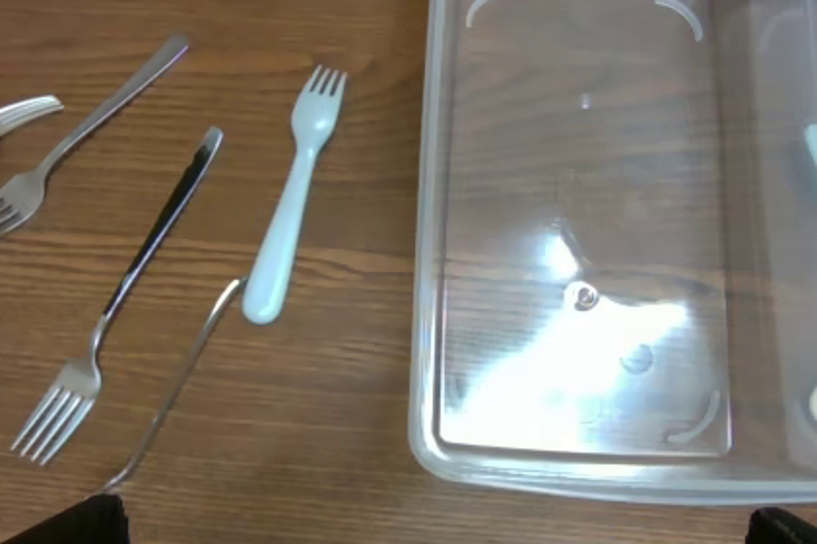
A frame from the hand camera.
In this wrist-cam shot, is the white plastic fork at [313, 119] right of the fingers?
nope
how far ahead along the gripper direction is the white plastic fork at [313, 119]
Tell me briefly.
Still 30.7 cm.
Up or down, and how much, to bring the fingers in line with the white plastic fork at [313, 119] in the wrist camera picture? Tell me briefly.
Should be 0.8 cm up.
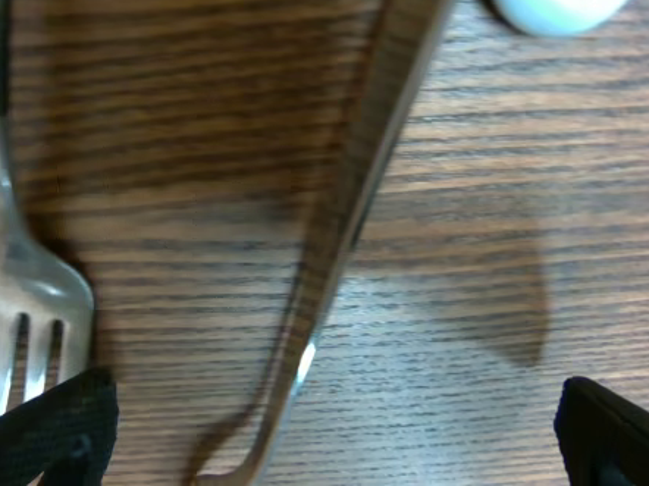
In this wrist-cam shot, is the metal fork at [19, 285] right of the fingers?
nope
Up or down, and how much, to bring the fingers in line with the metal fork at [19, 285] in the wrist camera picture? Tell me briefly.
Should be 2.3 cm up.
